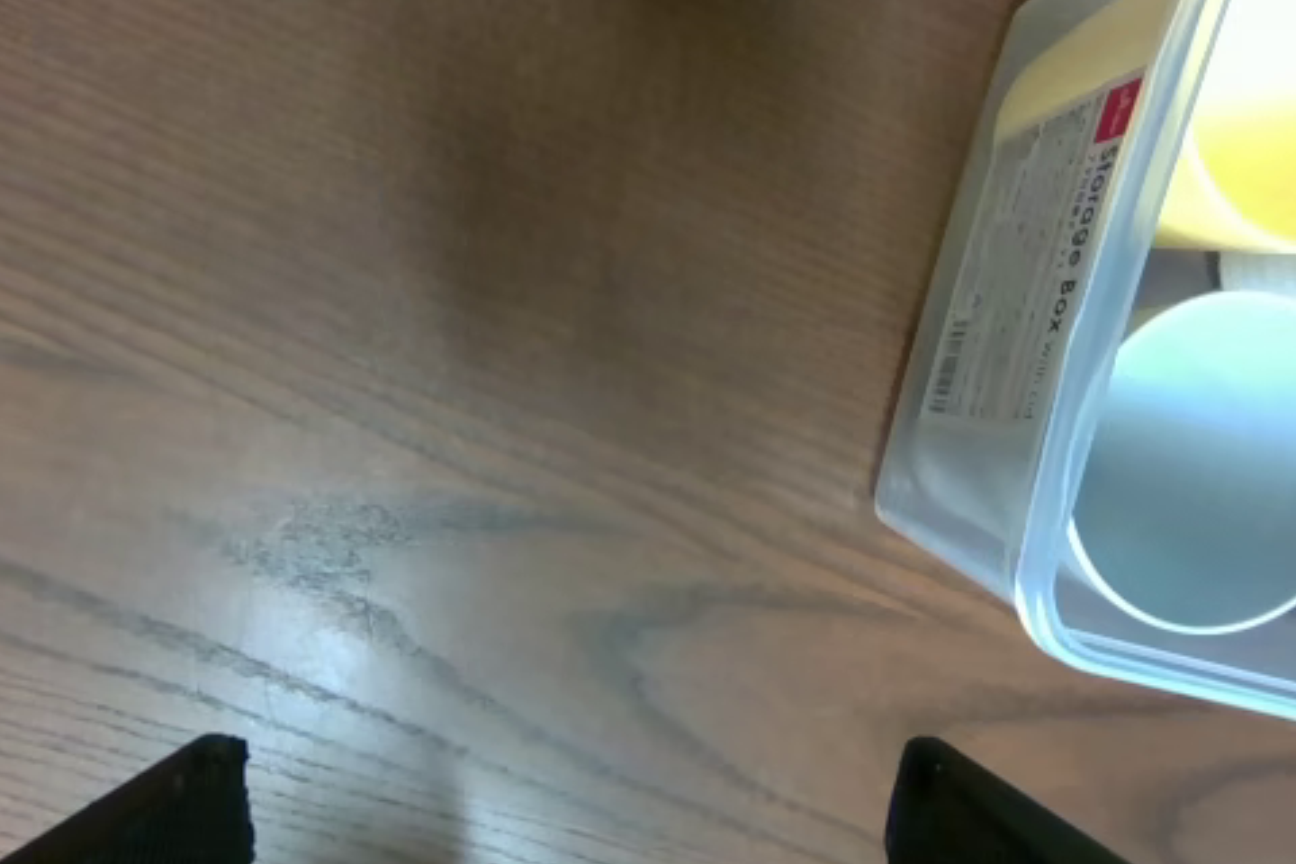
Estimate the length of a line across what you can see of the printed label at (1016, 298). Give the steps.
Actual span ≈ 7.4 cm
Opposite edges: (982, 417), (1073, 106)
Span in pixels = √((1073 - 982)² + (417 - 106)²) = 324 px
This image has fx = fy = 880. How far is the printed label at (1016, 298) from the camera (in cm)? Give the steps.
Depth = focal length · actual span / span in pixels = 880 · 7.4 / 324 = 20.1 cm
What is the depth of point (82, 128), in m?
0.236
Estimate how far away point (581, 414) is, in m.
0.262
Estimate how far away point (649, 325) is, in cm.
26.1
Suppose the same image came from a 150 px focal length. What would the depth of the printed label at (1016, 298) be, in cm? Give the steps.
Depth = focal length · actual span / span in pixels = 150 · 7.4 / 324 = 3.4 cm
